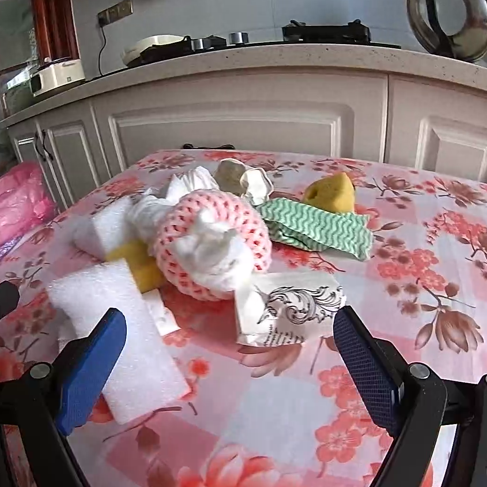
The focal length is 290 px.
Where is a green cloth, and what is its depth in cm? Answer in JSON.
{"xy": [299, 225], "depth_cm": 26.4}
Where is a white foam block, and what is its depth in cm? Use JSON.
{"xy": [99, 233], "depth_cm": 27.7}
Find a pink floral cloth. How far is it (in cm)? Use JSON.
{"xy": [274, 445], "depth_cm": 13.7}
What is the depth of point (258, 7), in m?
0.82
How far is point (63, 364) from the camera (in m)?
0.07
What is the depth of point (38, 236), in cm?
37.9
